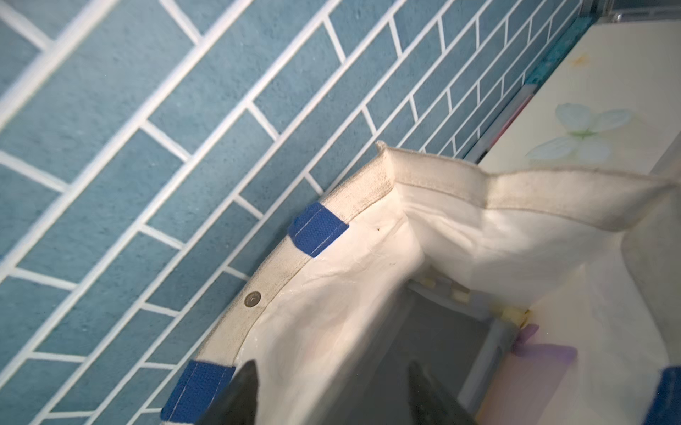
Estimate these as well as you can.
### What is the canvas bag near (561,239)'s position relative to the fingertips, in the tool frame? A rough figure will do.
0.13m right; 0.02m up; 0.06m forward

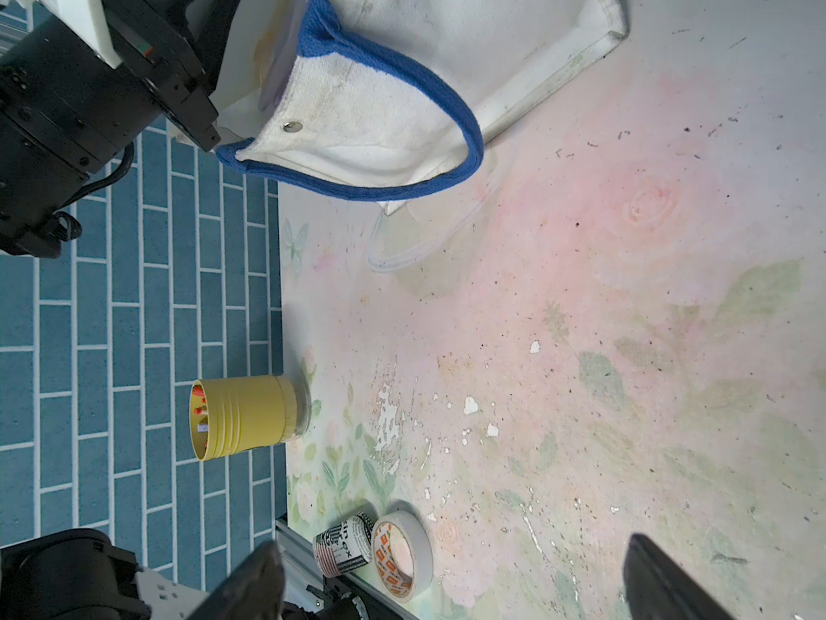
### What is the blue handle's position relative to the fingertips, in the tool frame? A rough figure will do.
0.06m left; 0.12m up; 0.19m forward

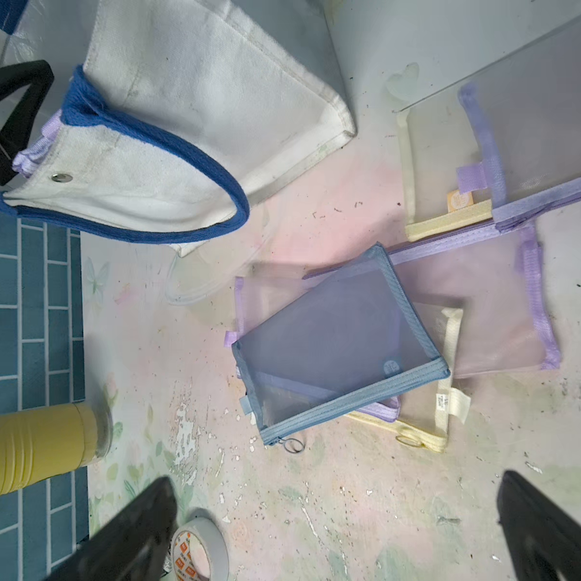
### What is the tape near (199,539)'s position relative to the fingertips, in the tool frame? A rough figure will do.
0.17m left; 0.36m down; 0.19m forward

